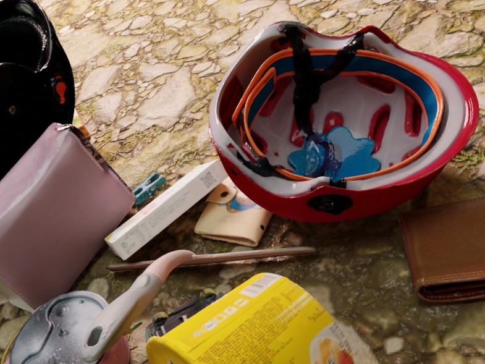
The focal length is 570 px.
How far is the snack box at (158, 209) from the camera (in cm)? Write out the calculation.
Edges: (112, 251), (221, 164)
Actual size ≈ 16.6 cm
Size in pixels = sqrt((221 - 112)^2 + (251 - 164)^2) = 139 px
Distance from the camera = focal length * actual size / size in pixels = 570 * 16.6 / 139 = 68.1 cm
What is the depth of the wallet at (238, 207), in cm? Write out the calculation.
Edges: (206, 200), (265, 230)
Actual size ≈ 7.7 cm
Size in pixels = sqrt((265 - 206)^2 + (230 - 200)^2) = 66 px
Distance from the camera = focal length * actual size / size in pixels = 570 * 7.7 / 66 = 66.5 cm
